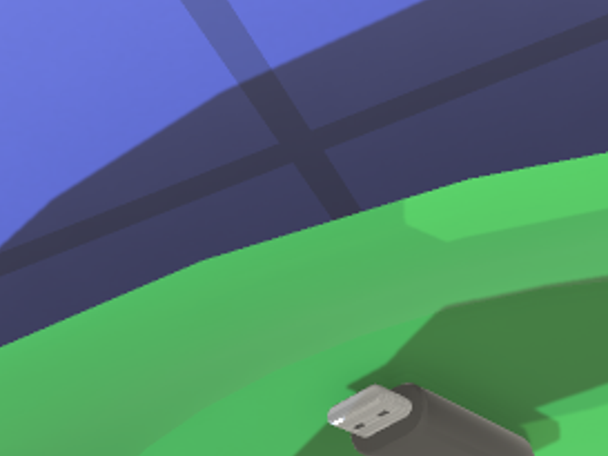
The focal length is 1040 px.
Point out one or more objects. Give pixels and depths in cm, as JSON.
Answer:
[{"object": "plug", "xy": [435, 441], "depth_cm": 13.1}]

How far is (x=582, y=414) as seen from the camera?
15.1cm

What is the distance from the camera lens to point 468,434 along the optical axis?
5.30 inches

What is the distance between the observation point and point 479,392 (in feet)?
0.454

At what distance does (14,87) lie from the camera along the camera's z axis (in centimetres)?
8.8

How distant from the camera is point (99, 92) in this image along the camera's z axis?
3.54 inches

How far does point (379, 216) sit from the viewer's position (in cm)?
7.3
